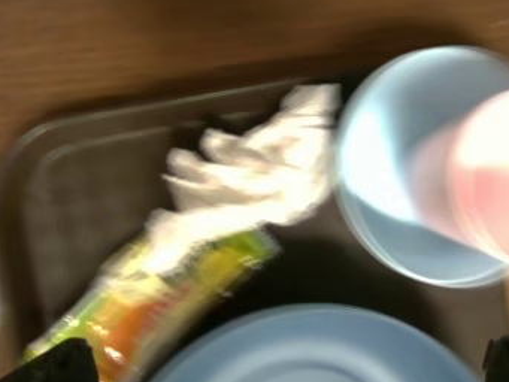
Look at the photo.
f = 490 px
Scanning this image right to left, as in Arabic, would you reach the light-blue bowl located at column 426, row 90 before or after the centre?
before

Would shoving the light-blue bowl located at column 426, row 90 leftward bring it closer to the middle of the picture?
yes

